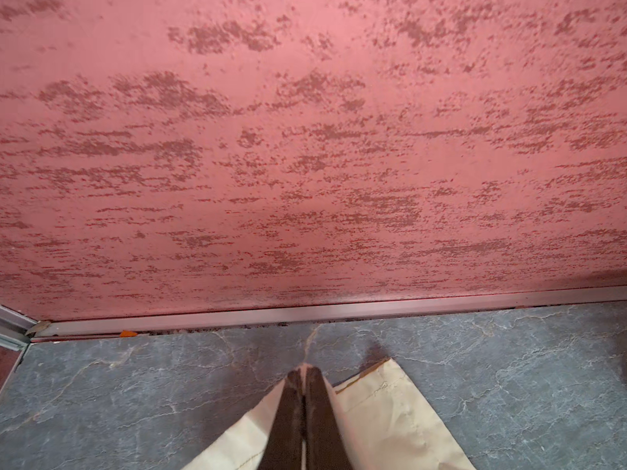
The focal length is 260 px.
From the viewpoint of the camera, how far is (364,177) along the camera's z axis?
0.226 meters

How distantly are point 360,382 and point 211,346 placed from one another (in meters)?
0.213

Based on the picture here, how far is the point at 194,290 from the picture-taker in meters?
0.371

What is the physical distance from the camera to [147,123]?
0.584 ft

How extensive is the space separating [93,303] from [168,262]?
18.7 cm

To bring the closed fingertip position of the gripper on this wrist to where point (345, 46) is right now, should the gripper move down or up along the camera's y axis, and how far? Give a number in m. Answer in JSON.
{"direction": "up", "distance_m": 0.151}

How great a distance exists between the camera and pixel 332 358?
1.209 ft

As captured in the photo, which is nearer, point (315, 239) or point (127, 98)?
point (127, 98)

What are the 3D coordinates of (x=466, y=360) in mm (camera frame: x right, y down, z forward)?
(204, 158, 366)

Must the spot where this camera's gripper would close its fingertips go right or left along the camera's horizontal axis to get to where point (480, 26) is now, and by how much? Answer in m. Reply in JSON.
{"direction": "right", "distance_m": 0.096}

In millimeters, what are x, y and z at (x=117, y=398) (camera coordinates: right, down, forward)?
(-262, 204, 343)

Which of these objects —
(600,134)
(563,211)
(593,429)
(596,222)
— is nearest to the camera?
(600,134)

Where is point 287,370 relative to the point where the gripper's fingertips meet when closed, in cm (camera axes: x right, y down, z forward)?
(-3.2, 12.2, 26.7)

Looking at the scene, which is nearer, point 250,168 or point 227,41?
point 227,41

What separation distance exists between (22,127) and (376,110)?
0.244 metres

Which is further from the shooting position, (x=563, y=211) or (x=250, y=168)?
(x=563, y=211)

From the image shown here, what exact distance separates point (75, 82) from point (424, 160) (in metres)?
0.244

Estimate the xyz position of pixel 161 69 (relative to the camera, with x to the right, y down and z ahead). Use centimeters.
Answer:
(-9.0, -9.2, 15.2)

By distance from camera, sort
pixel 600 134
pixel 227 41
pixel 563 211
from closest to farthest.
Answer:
pixel 227 41 < pixel 600 134 < pixel 563 211

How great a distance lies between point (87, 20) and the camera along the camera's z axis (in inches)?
5.22

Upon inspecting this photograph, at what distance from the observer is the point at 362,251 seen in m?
0.314

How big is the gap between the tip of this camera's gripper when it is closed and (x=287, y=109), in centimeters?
15.4

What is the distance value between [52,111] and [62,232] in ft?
0.480

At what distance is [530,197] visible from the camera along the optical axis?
0.260m

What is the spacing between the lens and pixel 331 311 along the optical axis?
1.346 ft

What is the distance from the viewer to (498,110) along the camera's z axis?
0.188 meters

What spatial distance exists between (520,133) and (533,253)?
204mm
